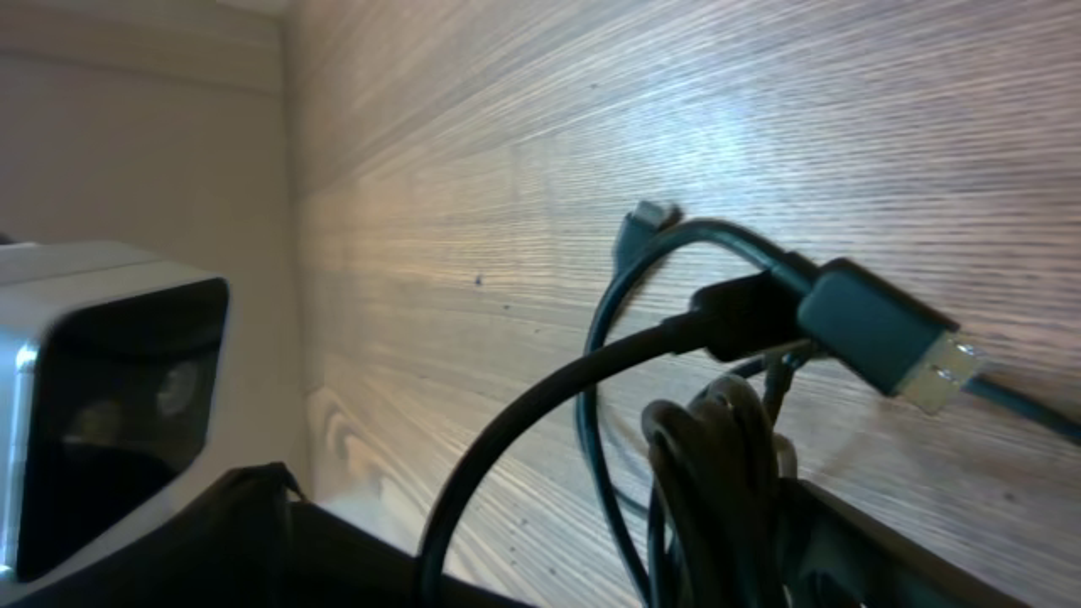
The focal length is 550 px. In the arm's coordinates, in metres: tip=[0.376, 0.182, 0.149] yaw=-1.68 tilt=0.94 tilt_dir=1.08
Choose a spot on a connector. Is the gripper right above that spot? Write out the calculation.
Connector: pixel (880, 330)
Spot straight below the gripper: (893, 369)
Gap right in the picture ≈ 0.031 m, after correcting for the viewing angle (in raw pixels, the point is left of the landing spot)
Gap up in the picture ≈ 0.030 m
Picture right, in the arm's axes = (cos(yaw), sin(yaw)) = (cos(-1.68), sin(-1.68)) = (-0.109, -0.994)
Picture up, in the arm's axes = (-sin(yaw), cos(yaw)) = (0.994, -0.109)
Move = gap right * picture right + gap up * picture up = 0.031 * (-0.109, -0.994) + 0.030 * (0.994, -0.109) = (0.026, -0.034) m
Goal = tip + move = (0.376, 0.182) + (0.026, -0.034) = (0.402, 0.148) m
Distance to move = sqrt(0.026^2 + (-0.034)^2) = 0.043 m
Lined up (within 0.02 m)? 0.043 >= 0.02, so no
